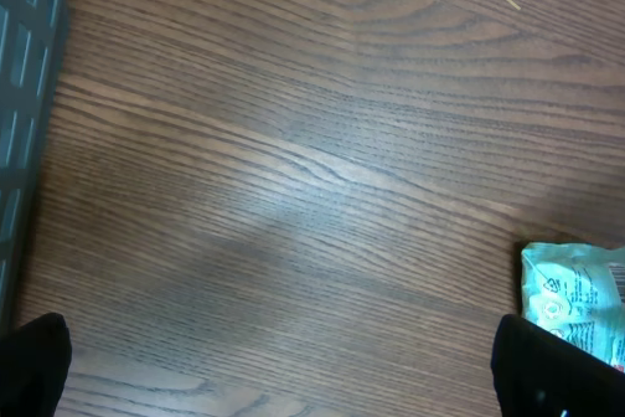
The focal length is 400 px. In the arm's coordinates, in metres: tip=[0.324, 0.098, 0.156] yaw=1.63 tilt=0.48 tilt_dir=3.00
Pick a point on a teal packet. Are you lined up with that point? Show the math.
Teal packet: at (584, 300)
Where the gripper would land: (246, 249)
Offset right in the image ≈ 0.207 m
Offset up in the image ≈ -0.027 m
Image right, in the arm's axes = (cos(yaw), sin(yaw)) = (cos(1.63), sin(1.63)) = (-0.059, 0.998)
Image up, in the arm's axes = (-sin(yaw), cos(yaw)) = (-0.998, -0.059)
Move = offset right · image right + offset up · image up = 0.207 · (-0.059, 0.998) + (-0.027) · (-0.998, -0.059) = (0.015, 0.208) m
Goal = tip + move = (0.324, 0.098) + (0.015, 0.208) = (0.339, 0.306) m
Distance to move = √(0.015² + 0.208²) = 0.209 m
Lined up (within 0.02 m)? 0.209 ≥ 0.02, so no
